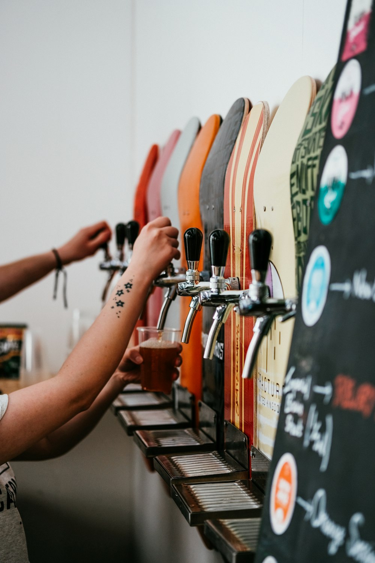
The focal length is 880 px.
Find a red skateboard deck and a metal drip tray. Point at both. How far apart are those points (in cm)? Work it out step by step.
Red skateboard deck: at (240, 262), depth ≈ 182.4 cm
Metal drip tray: at (199, 468), depth ≈ 178.3 cm
Offset across the image ≈ 42.4 cm
Depth offset = 182.4 − 178.3 = 4.1 cm
Total distance = √(offset across the image² + depth offset²) = √(42.4² + 4.1²) = 42.6 cm
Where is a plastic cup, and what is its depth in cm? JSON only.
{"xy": [158, 357], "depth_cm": 205.2}
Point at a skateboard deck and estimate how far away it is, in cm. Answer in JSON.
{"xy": [281, 251], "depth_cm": 163.6}
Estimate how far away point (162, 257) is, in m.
1.816
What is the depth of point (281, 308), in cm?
148.8
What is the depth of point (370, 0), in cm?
129.4
